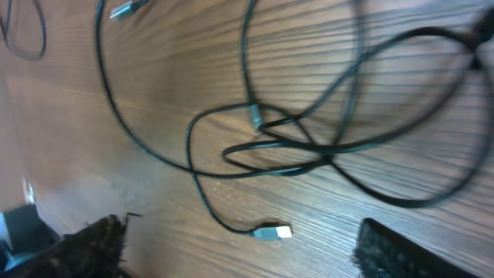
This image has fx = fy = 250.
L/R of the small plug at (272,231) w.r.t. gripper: Right
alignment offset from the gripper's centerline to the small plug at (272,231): 1in right, 5in down
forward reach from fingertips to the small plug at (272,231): 5in
